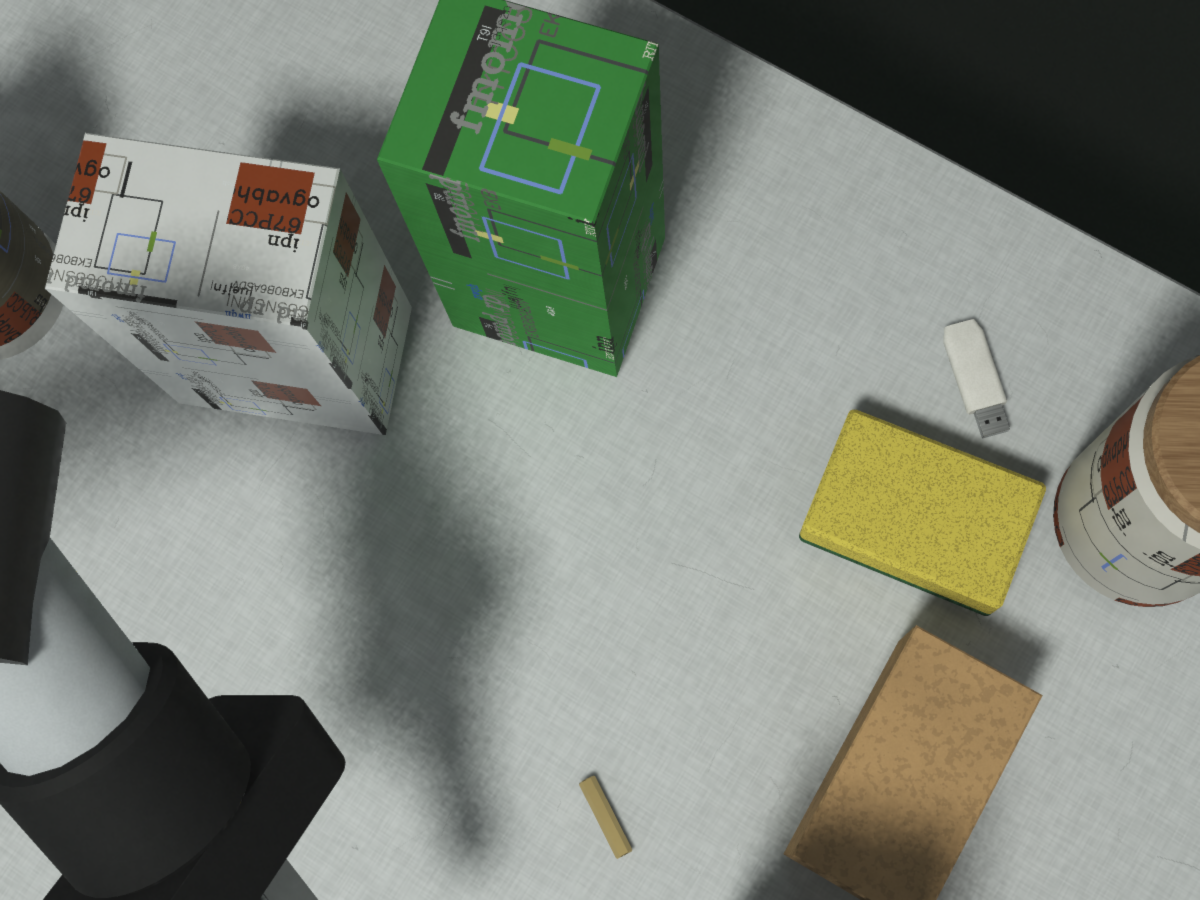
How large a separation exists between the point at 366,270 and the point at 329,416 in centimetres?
8.7

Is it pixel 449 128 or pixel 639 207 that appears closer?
pixel 449 128

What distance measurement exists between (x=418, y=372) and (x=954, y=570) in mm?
250

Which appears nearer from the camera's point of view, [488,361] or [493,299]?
[493,299]

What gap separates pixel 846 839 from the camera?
61.5cm

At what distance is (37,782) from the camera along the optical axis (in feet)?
1.446

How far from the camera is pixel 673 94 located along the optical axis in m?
0.751

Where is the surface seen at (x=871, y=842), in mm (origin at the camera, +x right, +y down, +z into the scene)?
(103, 149, 614)

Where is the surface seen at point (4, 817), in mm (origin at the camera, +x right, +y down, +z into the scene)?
(-254, 156, 689)

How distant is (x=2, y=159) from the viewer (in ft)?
2.495

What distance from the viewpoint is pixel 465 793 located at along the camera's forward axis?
0.682 m

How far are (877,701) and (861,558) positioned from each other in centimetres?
7.4

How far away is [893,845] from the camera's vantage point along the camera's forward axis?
0.613m

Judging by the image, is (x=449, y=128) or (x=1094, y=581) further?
(x=1094, y=581)

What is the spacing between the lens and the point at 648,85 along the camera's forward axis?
560 millimetres

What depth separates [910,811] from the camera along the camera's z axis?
2.021 ft

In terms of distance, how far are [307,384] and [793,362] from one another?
21.5cm
